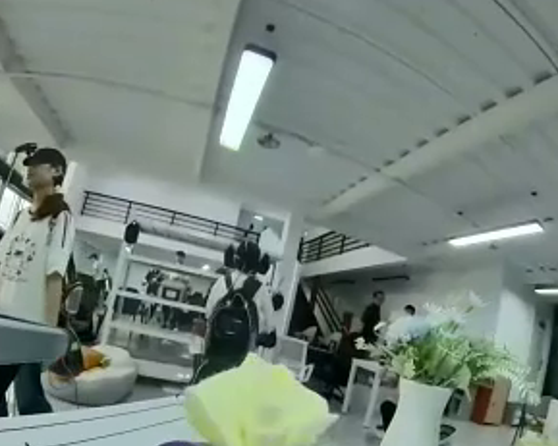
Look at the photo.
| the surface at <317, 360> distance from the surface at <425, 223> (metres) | 2.71 |
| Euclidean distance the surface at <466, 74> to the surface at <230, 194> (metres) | 3.18 |
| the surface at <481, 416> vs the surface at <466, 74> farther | surface at <481, 416> |
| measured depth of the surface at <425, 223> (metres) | 4.16 |
